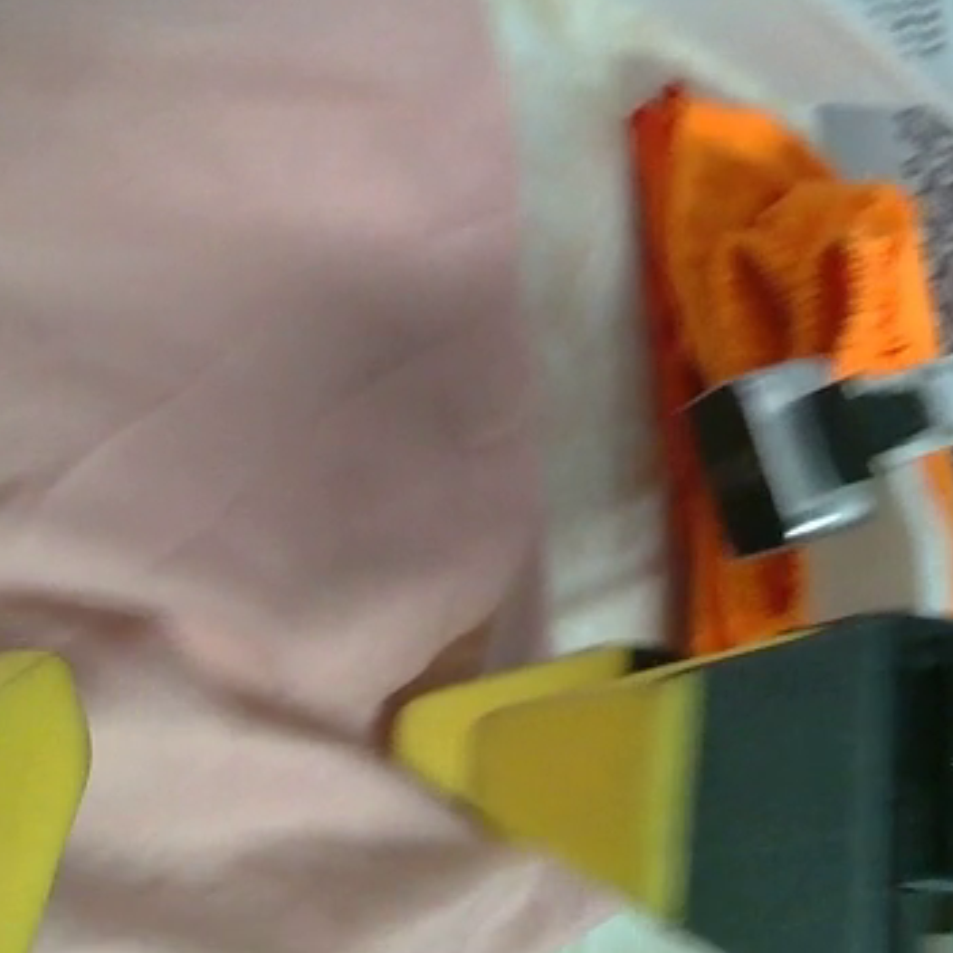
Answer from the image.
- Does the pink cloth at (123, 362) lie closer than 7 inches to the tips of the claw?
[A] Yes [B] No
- A
